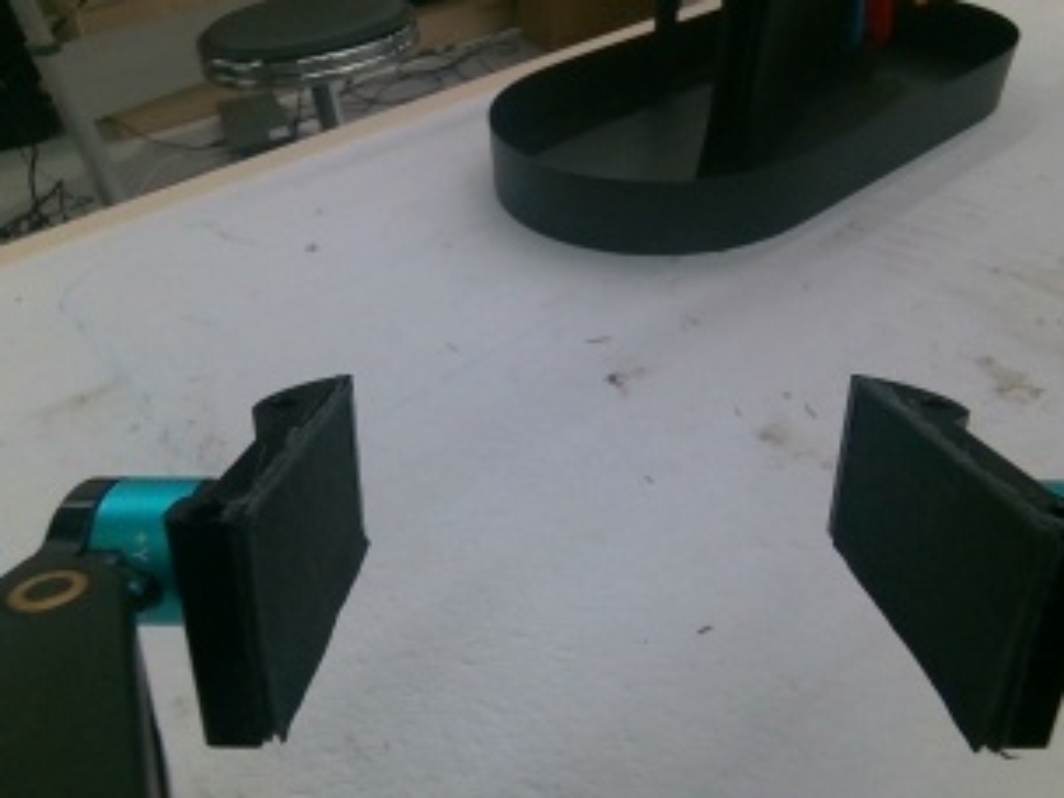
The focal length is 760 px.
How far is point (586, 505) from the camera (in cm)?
20.1
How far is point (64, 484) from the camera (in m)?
0.222
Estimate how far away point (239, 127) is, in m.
2.076
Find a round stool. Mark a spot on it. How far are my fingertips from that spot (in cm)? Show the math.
Where the fingertips would meet: at (597, 470), depth ≈ 11.4 cm
Round stool: at (288, 43), depth ≈ 100.4 cm
Forward = object depth − fingertip depth = 100.4 − 11.4 = 89.0 cm
Right of the fingertips ≈ -33.3 cm
Down from the fingertips ≈ -50.8 cm
Distance = √(forward² + right² + down²) = √(89.0² + (-33.3)² + (-50.8)²) = 107.8 cm
